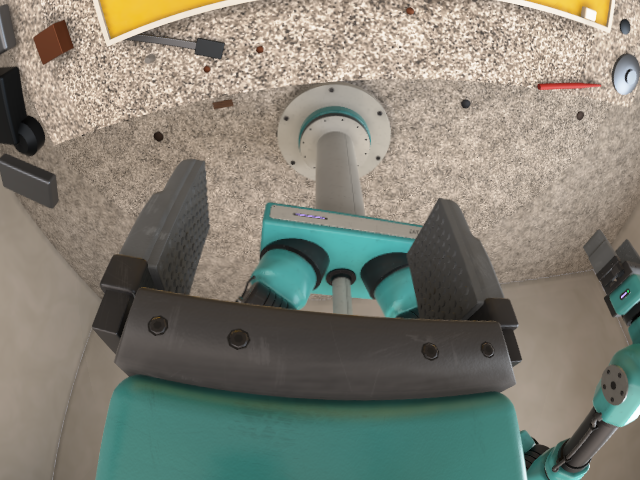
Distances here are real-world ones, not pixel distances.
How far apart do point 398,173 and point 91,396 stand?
298.4cm

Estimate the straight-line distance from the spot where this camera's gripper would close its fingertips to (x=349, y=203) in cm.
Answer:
84.1

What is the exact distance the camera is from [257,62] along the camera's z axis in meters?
0.56

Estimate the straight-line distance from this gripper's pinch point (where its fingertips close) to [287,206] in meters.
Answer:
0.67

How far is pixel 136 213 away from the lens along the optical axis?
1.81 metres

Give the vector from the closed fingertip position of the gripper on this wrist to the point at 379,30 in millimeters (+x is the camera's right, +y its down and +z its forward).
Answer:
(116, -397, 374)

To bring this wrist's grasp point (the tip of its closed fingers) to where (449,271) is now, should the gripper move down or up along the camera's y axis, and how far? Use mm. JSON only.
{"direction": "down", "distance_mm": 23}

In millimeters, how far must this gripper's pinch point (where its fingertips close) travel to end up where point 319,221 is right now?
646

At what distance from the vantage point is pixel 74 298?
2265 millimetres

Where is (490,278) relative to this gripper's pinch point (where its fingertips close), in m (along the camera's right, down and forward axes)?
(0.059, 0.025, -0.035)

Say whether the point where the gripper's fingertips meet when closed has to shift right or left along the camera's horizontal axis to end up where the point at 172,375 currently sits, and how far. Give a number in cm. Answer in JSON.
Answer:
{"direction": "left", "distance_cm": 2.8}

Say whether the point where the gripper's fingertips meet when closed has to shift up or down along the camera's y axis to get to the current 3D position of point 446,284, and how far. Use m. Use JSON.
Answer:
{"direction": "down", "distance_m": 0.028}

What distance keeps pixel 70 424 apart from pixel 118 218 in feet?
6.33

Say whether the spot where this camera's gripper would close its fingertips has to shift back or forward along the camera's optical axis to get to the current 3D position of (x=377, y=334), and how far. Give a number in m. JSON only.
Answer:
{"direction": "back", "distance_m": 0.063}

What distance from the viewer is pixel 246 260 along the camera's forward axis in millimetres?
2149

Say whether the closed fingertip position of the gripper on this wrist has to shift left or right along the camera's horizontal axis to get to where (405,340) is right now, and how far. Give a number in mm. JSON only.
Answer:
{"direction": "right", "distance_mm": 20}

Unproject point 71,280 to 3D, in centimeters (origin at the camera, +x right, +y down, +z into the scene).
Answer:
(-232.7, 37.9, 225.3)

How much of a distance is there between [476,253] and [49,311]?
306.8 cm

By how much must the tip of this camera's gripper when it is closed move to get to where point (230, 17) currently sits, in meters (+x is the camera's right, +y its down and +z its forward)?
(-0.173, -0.420, 0.349)

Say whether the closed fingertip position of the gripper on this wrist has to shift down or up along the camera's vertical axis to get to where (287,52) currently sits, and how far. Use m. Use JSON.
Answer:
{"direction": "up", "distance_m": 0.362}
